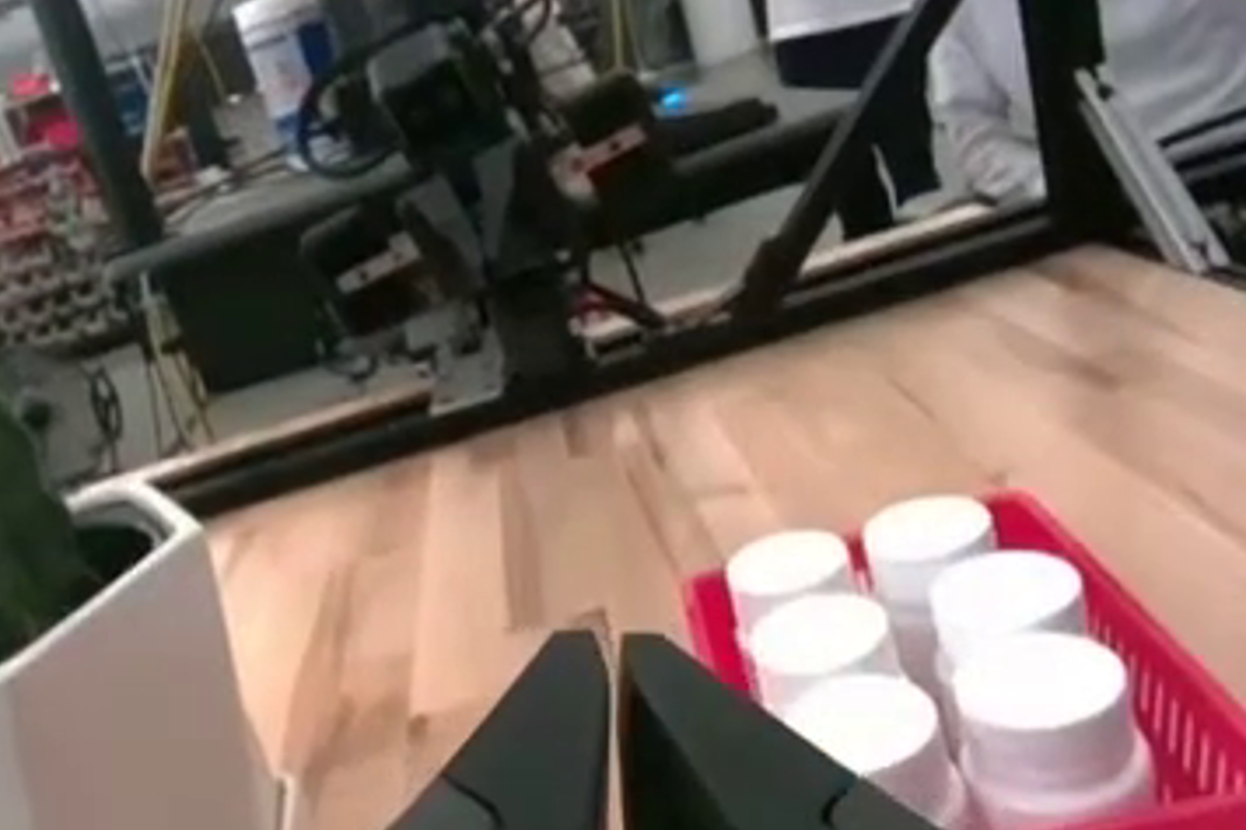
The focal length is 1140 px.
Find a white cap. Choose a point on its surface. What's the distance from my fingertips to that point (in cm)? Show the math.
Where the fingertips would meet: pixel (612, 682), depth ≈ 11.0 cm
White cap: pixel (929, 530), depth ≈ 34.0 cm
Forward = object depth − fingertip depth = 34.0 − 11.0 = 23.0 cm
Right of the fingertips ≈ 11.7 cm
Down from the fingertips ≈ -0.5 cm
Total distance = √(forward² + right² + down²) = √(23.0² + 11.7² + (-0.5)²) = 25.8 cm
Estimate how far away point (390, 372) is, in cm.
81.8
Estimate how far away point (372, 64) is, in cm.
55.6
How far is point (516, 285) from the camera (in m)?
0.747
